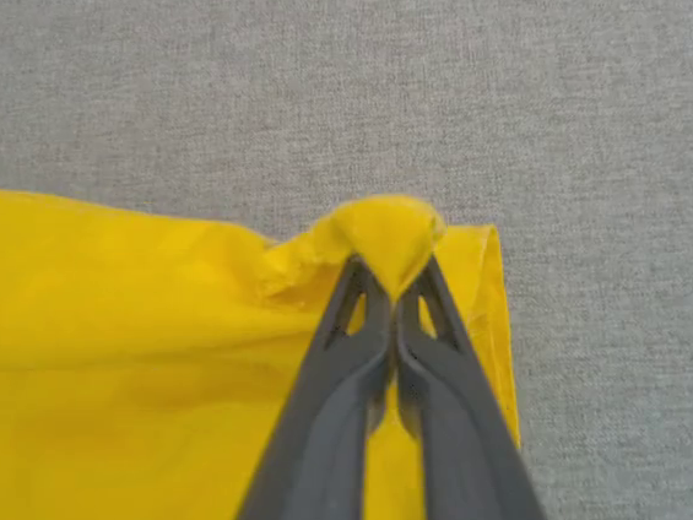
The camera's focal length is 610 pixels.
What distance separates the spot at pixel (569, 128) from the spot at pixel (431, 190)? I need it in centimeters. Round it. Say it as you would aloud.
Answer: Five centimetres
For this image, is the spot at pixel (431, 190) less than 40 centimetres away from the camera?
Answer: Yes
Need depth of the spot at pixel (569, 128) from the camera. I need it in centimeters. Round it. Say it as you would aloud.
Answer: Eighteen centimetres
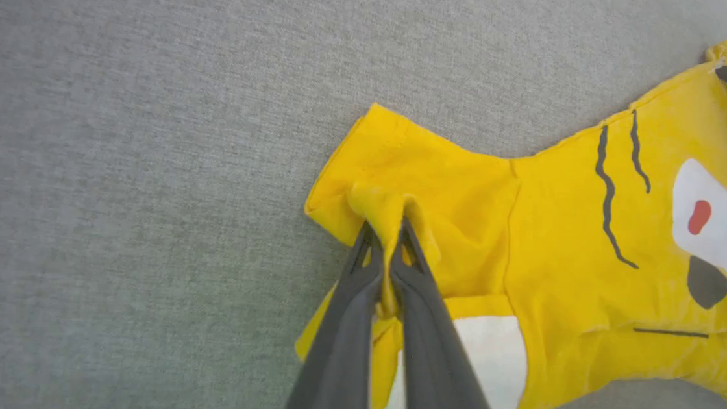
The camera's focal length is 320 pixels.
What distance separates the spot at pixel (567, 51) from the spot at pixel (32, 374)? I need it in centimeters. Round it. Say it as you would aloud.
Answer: Twenty-eight centimetres
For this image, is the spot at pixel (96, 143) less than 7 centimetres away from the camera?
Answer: No
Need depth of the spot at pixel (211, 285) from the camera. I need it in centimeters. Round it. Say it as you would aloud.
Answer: Eleven centimetres
